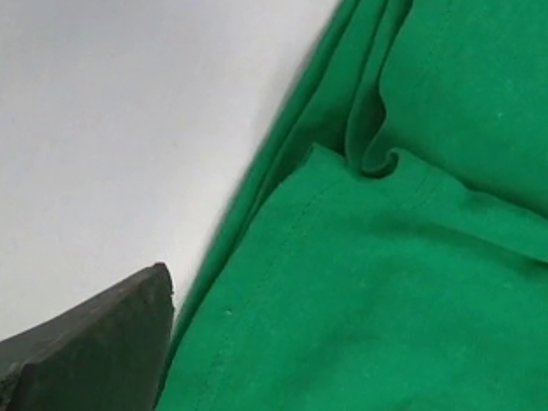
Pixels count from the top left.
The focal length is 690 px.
Estimate the distance between the camera and the spot at pixel <69, 36>. No need to be exact. 0.20 m
Taking the spot at pixel <20, 215> as the reference, how far behind it is the spot at pixel <320, 341> in depth? No need to be exact. 0.04 m
Checking: how far is the spot at pixel <151, 51> from the spot at pixel <332, 243>? No need to be exact. 0.09 m
Give me the range from the camera to the spot at pixel <173, 6>. No need to be exact. 0.21 m
Let me know the depth of the spot at pixel <259, 325>. No need to be exact. 0.24 m
